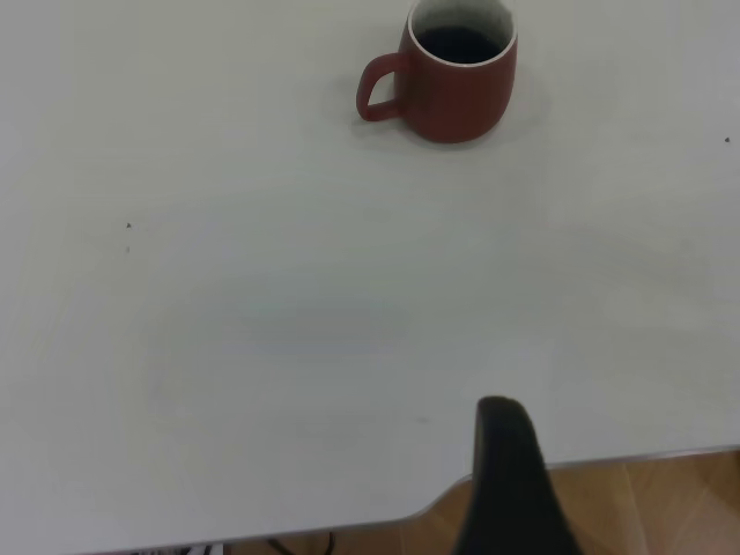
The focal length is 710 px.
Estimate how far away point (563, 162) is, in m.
0.567
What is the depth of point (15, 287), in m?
0.515
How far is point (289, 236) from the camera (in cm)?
53.6
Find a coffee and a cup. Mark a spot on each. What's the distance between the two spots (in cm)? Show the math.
Coffee: pixel (458, 45), depth ≈ 56.8 cm
Cup: pixel (453, 95), depth ≈ 51.6 cm
Gap across the image ≈ 5.4 cm
Depth gap = 56.8 − 51.6 = 5.2 cm
Straight-line distance = √(gap across the image² + depth gap²) = √(5.4² + 5.2²) = 7.5 cm
